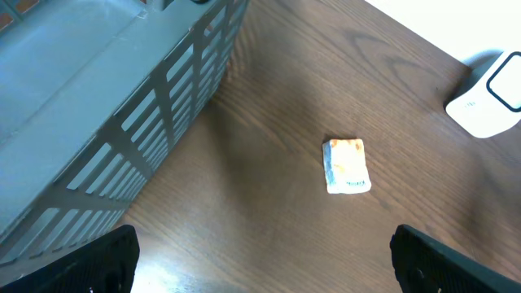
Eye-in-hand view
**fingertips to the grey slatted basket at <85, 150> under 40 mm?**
No.

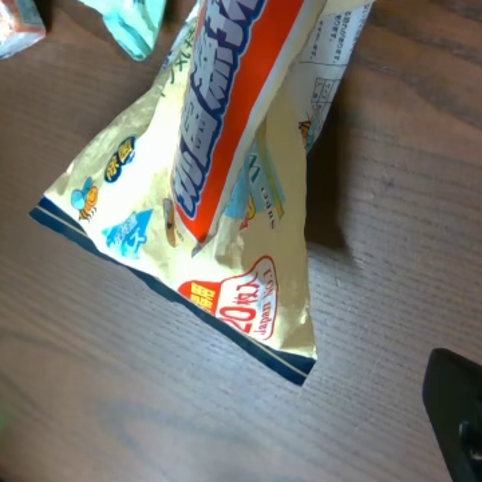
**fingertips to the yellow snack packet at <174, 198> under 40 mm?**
No.

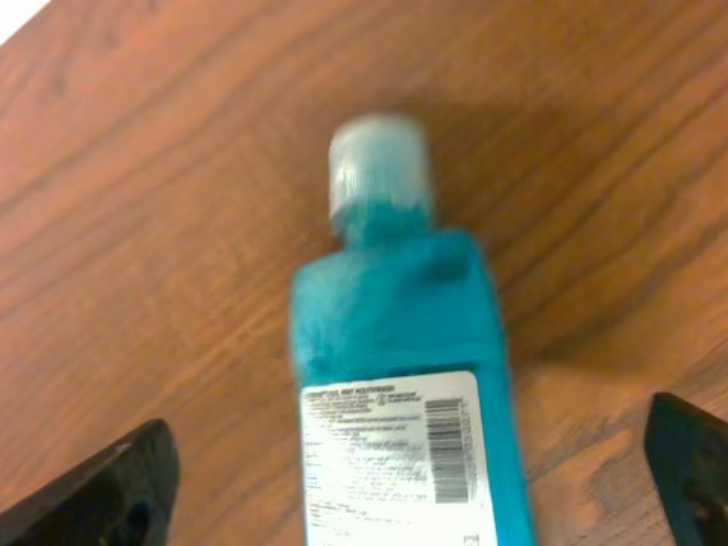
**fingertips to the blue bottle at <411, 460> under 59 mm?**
Yes.

